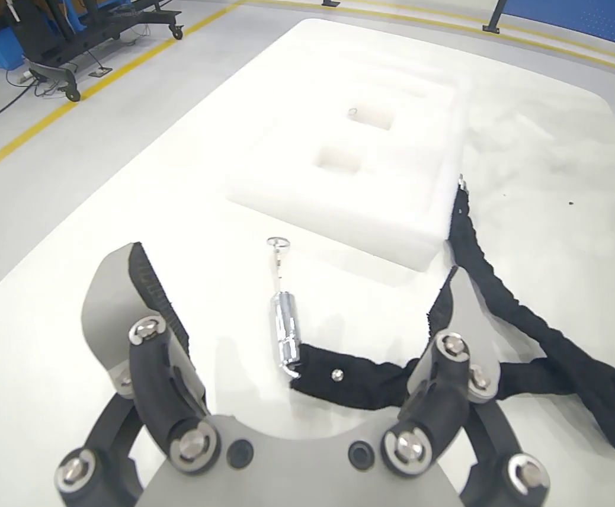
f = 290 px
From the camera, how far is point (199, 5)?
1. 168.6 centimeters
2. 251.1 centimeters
2.
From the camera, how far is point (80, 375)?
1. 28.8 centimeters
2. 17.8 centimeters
2.
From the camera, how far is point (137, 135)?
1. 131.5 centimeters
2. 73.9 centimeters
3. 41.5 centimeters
1.
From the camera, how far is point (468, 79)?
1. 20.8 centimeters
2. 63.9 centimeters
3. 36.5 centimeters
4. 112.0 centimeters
3.
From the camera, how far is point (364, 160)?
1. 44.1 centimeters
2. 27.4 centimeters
2.
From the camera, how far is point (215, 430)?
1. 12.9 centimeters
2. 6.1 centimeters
2.
